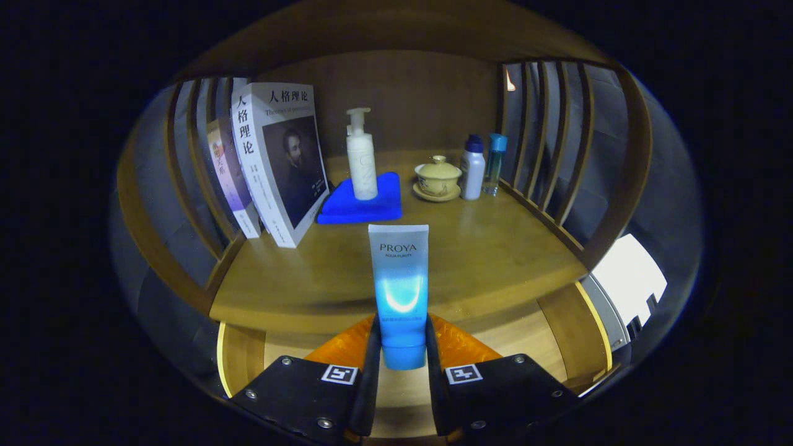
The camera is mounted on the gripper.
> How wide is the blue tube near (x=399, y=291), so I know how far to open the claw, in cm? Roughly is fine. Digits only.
3
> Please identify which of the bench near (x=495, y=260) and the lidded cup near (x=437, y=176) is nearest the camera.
bench
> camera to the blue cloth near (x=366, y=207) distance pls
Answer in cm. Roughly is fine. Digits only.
32
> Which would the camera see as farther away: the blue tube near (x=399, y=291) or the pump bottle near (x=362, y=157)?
pump bottle
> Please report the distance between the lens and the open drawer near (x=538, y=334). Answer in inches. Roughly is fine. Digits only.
9
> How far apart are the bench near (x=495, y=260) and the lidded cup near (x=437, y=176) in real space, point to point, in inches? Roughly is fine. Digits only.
7
